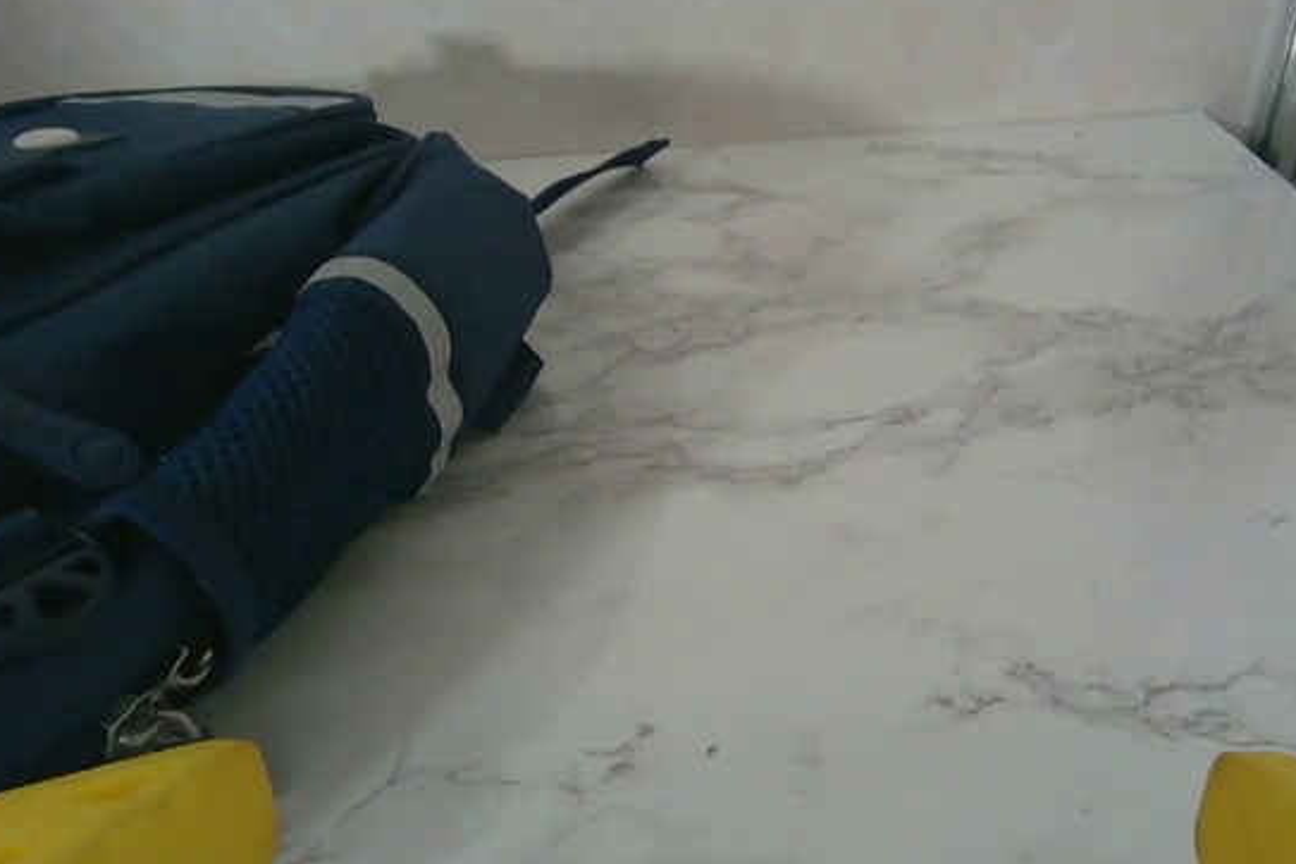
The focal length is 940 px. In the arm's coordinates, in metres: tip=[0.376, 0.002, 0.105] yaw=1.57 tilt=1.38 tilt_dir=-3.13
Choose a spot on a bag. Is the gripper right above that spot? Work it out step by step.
Bag: pixel (249, 301)
Going straight down, the gripper lands: below the image
Error right in the image ≈ -0.119 m
Error up in the image ≈ 0.147 m
Image right, in the arm's axes = (cos(yaw), sin(yaw)) = (cos(1.57), sin(1.57)) = (0.001, 1.000)
Image up, in the arm's axes = (-sin(yaw), cos(yaw)) = (-1.000, 0.001)
Move = error right * image right + error up * image up = -0.119 * (0.001, 1.000) + 0.147 * (-1.000, 0.001) = (-0.147, -0.119) m
Goal = tip + move = (0.376, 0.002) + (-0.147, -0.119) = (0.229, -0.117) m
Length of the move = sqrt((-0.147)^2 + (-0.119)^2) = 0.189 m
Lined up (within 0.02 m)? 0.189 >= 0.02, so no
